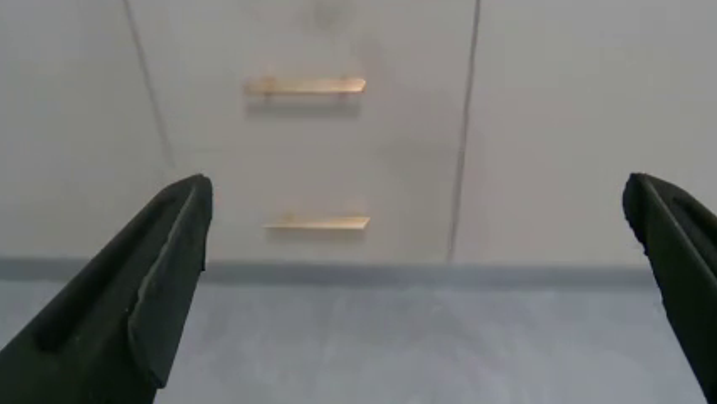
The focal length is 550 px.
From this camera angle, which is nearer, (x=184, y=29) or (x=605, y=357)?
(x=184, y=29)

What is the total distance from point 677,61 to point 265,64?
507 mm

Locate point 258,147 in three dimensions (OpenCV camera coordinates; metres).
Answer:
(-0.137, -0.076, 0.761)

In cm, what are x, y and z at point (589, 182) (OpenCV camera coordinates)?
(33.4, -2.8, 77.4)

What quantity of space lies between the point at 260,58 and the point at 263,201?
9.09 inches

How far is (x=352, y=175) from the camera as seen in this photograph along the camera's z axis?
0.79m

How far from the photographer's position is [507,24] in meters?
0.63

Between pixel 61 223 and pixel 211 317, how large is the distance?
0.28 metres

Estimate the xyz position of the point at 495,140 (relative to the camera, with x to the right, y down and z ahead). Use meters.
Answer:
(0.186, -0.083, 0.736)

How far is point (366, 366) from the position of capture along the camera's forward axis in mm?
864

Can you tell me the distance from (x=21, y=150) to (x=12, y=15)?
20.9 cm

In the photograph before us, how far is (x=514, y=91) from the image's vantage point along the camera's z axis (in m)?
0.69

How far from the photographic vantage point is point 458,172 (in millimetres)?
772

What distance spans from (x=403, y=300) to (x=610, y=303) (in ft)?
1.21

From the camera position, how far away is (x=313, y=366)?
0.87m

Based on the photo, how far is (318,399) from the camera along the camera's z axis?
2.695 feet

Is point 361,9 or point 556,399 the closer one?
point 361,9

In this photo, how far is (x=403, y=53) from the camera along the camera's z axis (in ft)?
2.17

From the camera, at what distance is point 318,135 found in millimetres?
743

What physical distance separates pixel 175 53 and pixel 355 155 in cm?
26.3
